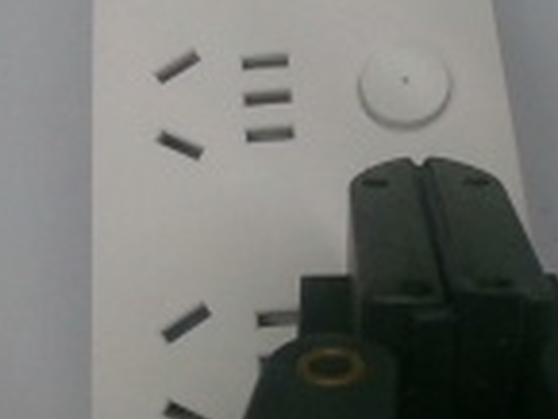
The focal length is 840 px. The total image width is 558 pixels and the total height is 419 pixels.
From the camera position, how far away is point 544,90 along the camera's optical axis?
164 millimetres

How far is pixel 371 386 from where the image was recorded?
0.069 meters

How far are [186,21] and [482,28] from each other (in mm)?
49

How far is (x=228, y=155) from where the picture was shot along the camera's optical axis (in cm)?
13.0

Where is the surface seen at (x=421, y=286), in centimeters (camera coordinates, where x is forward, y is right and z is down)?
(7.6, 1.3, 0.7)

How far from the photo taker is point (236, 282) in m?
0.125

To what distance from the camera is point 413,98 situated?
0.130 meters

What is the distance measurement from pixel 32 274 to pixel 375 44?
0.077m

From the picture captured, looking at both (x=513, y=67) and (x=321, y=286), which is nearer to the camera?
(x=321, y=286)

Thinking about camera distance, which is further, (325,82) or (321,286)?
(325,82)

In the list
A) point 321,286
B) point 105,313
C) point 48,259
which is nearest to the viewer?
point 321,286

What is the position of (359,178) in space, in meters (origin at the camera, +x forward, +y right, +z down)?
(0.092, 0.009, -0.003)

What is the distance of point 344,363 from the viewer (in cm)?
7.3

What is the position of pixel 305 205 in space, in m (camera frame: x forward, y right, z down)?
(0.127, 0.004, -0.001)

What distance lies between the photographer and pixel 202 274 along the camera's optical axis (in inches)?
4.95

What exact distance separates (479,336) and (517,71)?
0.343 feet

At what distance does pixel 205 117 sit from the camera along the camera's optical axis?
13.3 cm

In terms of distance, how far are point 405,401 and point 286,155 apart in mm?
62

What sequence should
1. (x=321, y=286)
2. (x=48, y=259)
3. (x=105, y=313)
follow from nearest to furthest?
1. (x=321, y=286)
2. (x=105, y=313)
3. (x=48, y=259)

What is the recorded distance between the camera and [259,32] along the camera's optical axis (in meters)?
0.136

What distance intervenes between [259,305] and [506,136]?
1.82 inches

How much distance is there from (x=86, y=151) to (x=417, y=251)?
0.101 metres
